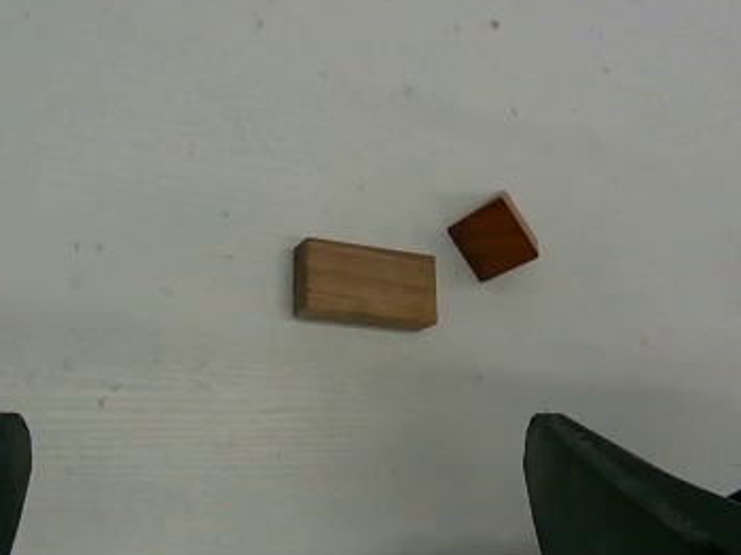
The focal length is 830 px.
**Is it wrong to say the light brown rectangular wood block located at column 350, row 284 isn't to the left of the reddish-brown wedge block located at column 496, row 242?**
Yes.

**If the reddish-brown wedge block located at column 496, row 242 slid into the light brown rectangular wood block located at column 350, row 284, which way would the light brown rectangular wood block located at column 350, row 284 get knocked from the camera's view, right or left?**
Left.

